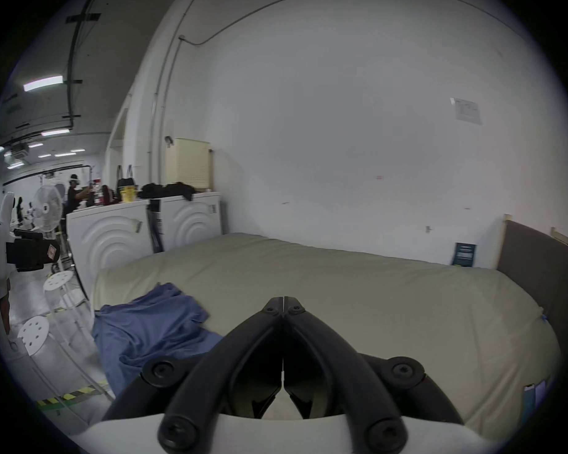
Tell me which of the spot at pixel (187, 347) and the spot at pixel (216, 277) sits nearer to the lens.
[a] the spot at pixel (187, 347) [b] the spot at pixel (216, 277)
[a]
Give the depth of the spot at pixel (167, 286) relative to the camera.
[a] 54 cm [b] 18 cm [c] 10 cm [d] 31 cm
[a]
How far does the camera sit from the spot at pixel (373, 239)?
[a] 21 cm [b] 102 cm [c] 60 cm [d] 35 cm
[b]
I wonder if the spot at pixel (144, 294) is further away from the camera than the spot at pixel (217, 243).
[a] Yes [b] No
[b]
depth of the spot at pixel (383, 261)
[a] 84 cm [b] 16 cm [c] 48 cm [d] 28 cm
[a]
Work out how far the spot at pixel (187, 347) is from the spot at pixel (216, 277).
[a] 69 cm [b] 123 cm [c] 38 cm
[c]
